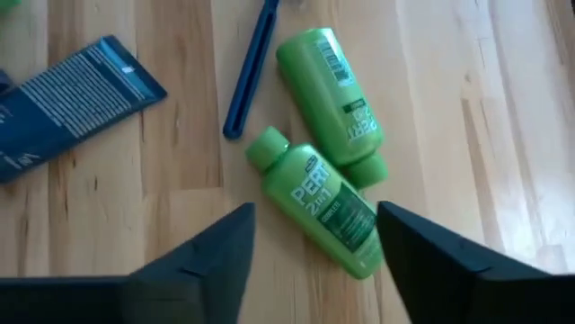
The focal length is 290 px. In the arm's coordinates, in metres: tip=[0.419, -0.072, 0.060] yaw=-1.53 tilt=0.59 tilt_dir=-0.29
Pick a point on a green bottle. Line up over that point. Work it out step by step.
Green bottle: pixel (304, 184)
Going straight down, the gripper lands at: (296, 212)
Offset right in the image ≈ 0.004 m
Offset up in the image ≈ 0.014 m
Image right, in the arm's axes = (cos(yaw), sin(yaw)) = (cos(-1.53), sin(-1.53)) = (0.041, -0.999)
Image up, in the arm's axes = (-sin(yaw), cos(yaw)) = (0.999, 0.041)
Move = offset right · image right + offset up · image up = 0.004 · (0.041, -0.999) + 0.014 · (0.999, 0.041) = (0.014, -0.003) m
Target = tip + move = (0.419, -0.072) + (0.014, -0.003) = (0.433, -0.075) m
Distance to move = √(0.014² + (-0.003)²) = 0.014 m
Lined up before the move (within 0.02 m)? 0.014 < 0.02, so yes
